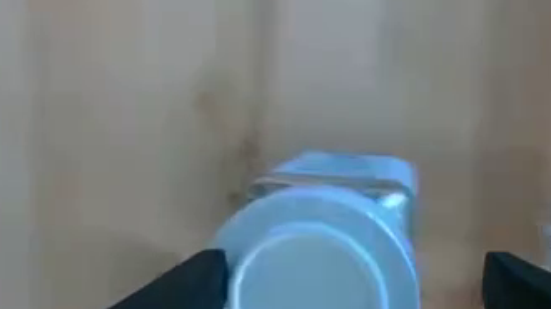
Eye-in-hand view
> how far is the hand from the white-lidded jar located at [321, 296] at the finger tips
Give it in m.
0.012 m
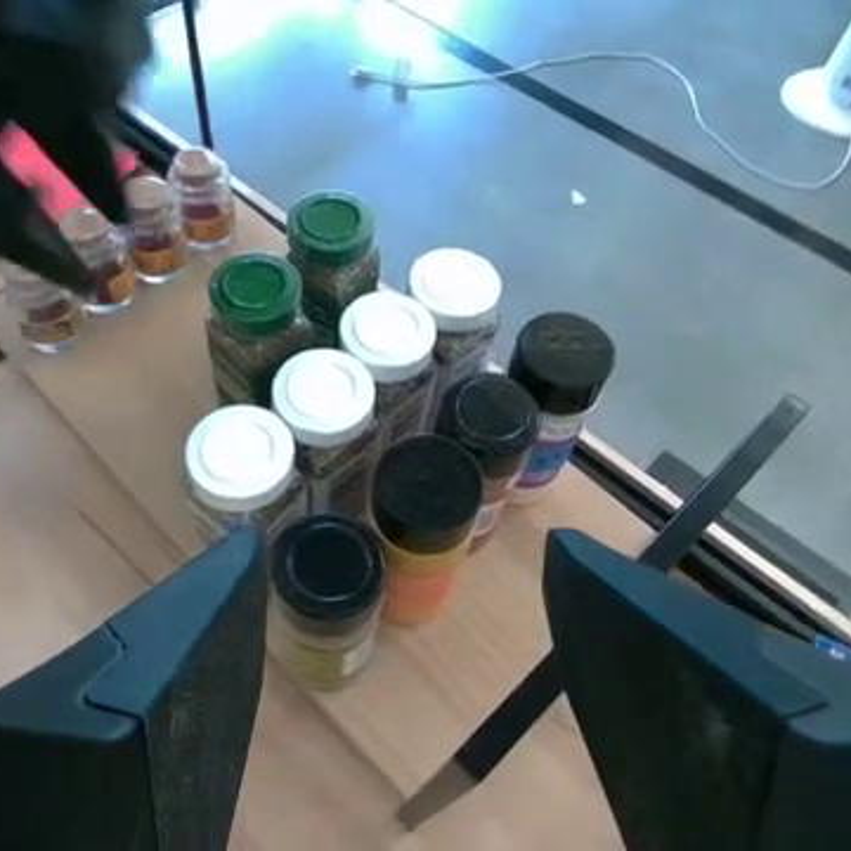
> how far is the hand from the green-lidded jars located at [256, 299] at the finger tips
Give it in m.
0.269 m
